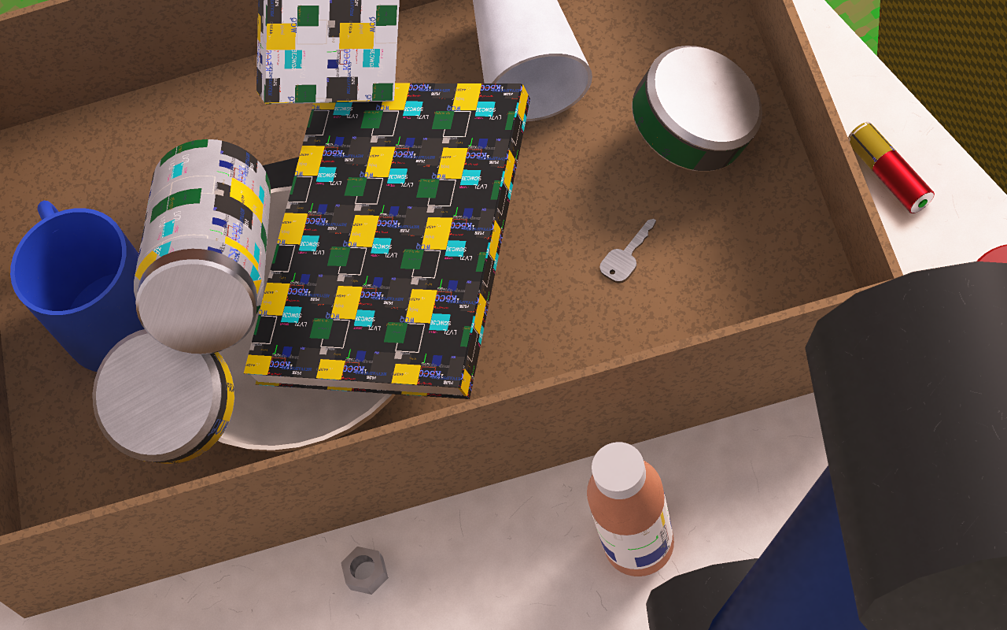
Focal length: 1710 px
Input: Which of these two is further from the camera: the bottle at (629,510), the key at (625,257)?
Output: the key
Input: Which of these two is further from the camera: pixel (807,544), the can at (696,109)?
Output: the can at (696,109)
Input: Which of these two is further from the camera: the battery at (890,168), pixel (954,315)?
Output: the battery at (890,168)
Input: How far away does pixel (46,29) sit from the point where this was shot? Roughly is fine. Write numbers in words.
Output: one hundred twenty-three centimetres
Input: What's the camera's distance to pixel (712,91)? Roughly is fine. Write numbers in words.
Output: one hundred sixteen centimetres
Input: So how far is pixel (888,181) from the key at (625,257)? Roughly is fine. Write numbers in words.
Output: nineteen centimetres
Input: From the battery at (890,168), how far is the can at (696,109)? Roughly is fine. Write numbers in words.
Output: fourteen centimetres
